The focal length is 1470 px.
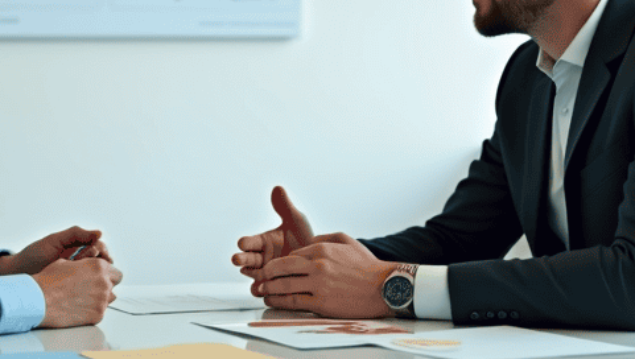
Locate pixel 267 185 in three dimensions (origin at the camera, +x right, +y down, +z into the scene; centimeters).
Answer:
(-14, 2, 401)

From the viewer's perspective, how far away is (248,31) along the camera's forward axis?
3914mm

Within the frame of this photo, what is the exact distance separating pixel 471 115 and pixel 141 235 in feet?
3.28

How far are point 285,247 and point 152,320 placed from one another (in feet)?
1.38

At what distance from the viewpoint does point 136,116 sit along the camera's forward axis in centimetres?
386

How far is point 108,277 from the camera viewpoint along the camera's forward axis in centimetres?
197

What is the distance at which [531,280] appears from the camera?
2.00m

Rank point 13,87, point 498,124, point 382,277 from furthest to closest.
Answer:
point 13,87 → point 498,124 → point 382,277

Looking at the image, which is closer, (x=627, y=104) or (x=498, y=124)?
(x=627, y=104)

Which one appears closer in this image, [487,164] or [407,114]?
[487,164]

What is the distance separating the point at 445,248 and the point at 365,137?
1.53 m

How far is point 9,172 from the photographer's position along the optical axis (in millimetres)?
3765

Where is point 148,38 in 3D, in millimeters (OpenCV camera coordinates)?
(-445, -370, 3840)

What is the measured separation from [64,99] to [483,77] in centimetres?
120

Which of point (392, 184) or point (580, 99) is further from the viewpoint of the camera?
point (392, 184)

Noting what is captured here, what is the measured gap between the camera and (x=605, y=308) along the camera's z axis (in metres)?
1.97

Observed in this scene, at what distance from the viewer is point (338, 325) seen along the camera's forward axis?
196 centimetres

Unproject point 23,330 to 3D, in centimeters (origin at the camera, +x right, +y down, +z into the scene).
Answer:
(-38, 19, 187)

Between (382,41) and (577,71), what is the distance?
67.2 inches

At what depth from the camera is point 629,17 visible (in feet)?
7.48

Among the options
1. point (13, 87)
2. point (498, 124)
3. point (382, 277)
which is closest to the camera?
point (382, 277)

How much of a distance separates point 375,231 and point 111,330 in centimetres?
225

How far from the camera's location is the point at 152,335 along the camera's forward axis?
1854 mm
